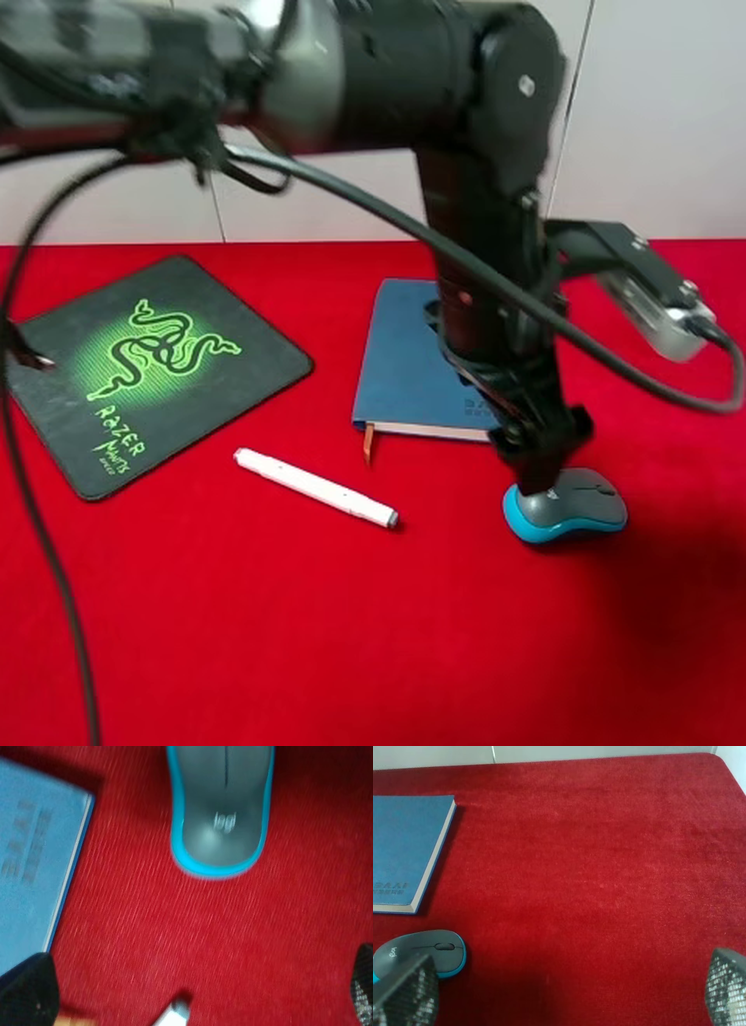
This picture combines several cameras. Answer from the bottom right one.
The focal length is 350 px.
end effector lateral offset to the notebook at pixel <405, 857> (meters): 0.204 to the left
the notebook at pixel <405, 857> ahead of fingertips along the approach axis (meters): 0.346
